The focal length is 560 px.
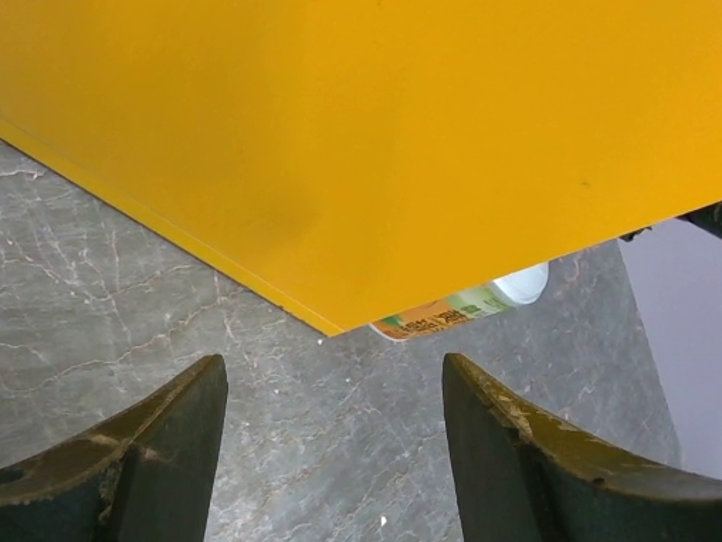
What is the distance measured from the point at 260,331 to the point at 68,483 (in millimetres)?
193

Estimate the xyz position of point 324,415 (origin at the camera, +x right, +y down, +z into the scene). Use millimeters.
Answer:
(-18, 71, 271)

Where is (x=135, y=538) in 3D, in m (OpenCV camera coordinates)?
(-0.033, 0.039, 0.077)

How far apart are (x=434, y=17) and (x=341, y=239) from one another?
97mm

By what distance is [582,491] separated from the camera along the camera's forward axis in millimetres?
66

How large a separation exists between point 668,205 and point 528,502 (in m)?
0.136

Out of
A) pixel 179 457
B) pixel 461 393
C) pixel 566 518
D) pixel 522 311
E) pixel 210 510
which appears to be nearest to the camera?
pixel 566 518

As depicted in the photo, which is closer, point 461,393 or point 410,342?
point 461,393

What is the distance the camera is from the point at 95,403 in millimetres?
192

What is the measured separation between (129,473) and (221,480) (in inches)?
6.14

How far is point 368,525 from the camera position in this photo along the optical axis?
26.8 centimetres

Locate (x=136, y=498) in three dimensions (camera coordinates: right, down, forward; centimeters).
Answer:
(-3.3, 3.3, 7.7)

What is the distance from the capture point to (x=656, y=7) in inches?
5.25

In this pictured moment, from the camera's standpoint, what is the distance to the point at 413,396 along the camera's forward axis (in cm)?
32.7

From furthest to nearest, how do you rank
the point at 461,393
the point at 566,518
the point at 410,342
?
the point at 410,342, the point at 461,393, the point at 566,518

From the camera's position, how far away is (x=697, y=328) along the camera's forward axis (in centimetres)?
72.0

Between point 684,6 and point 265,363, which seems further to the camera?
point 265,363

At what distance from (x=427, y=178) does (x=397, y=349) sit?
16.3 centimetres

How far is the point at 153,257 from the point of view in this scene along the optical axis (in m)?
0.229

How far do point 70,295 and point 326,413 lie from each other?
0.432ft

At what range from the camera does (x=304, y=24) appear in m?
0.148

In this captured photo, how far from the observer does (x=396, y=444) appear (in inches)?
11.90

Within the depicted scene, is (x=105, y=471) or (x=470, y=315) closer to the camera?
(x=105, y=471)
